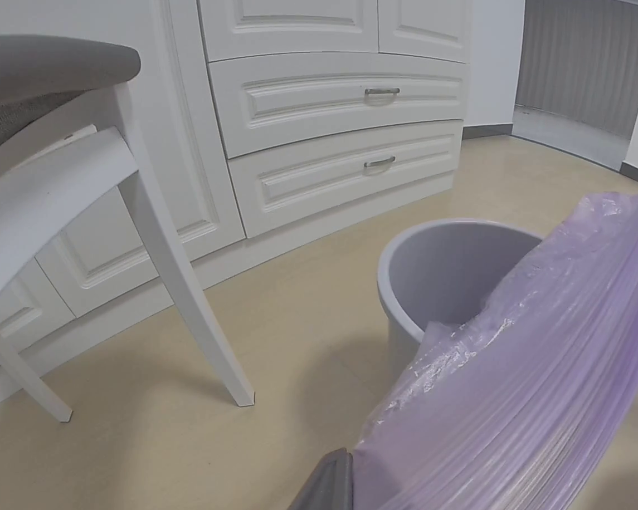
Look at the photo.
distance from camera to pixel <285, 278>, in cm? approx. 65.9 cm
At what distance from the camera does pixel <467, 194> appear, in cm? approx. 99.2 cm
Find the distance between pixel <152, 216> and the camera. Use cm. approx. 23.2 cm
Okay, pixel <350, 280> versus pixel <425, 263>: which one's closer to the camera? pixel <425, 263>
